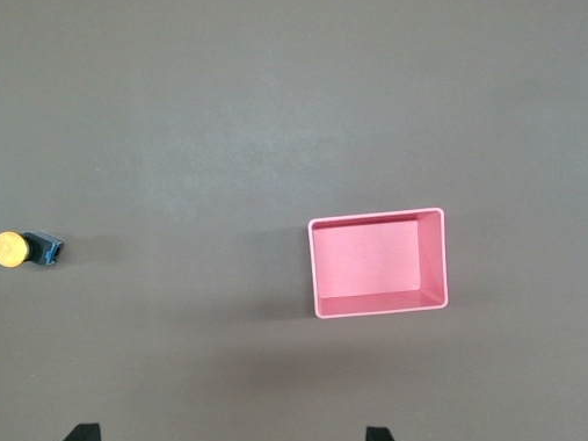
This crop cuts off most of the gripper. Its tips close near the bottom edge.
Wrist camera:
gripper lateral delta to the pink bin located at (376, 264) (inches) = right: 6
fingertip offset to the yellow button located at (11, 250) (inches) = left: 10, then up: 2, then forward: 13
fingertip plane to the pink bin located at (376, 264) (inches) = 15
